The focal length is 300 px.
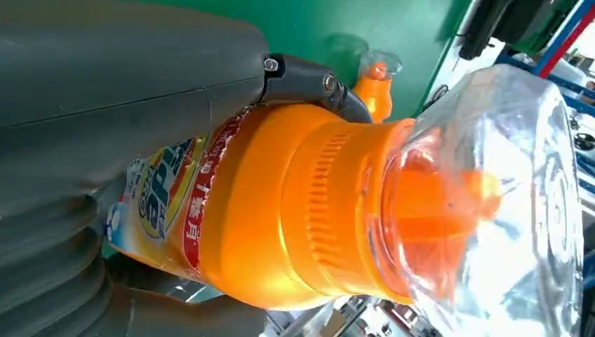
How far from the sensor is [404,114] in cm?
67.5

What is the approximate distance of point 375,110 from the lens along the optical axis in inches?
16.60
